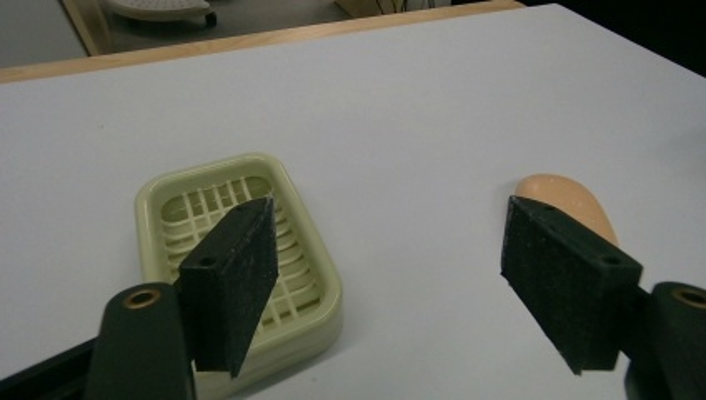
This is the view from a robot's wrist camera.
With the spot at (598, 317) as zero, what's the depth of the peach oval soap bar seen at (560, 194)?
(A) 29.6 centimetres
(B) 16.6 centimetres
B
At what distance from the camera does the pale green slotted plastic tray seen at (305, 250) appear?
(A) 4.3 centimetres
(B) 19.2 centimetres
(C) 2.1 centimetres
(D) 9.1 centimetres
B
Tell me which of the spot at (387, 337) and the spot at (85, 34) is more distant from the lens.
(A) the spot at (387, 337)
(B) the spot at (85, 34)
B
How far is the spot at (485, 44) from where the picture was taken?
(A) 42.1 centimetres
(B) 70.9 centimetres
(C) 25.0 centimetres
A
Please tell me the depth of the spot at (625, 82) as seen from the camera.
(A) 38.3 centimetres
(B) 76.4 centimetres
A
